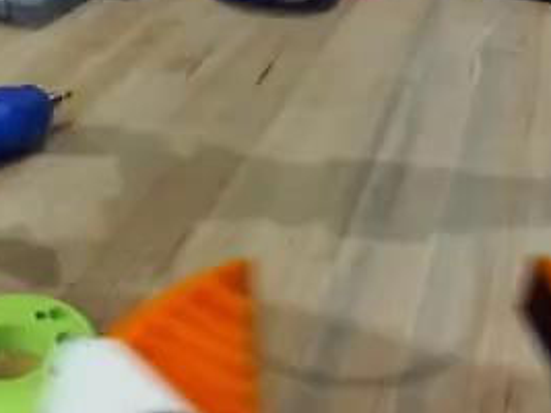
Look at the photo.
| depth to the spot at pixel (283, 389) | 375 millimeters |
| the spot at pixel (116, 242) camera distance | 457 millimeters |
| the spot at pixel (244, 172) distance to camera | 541 millimeters |
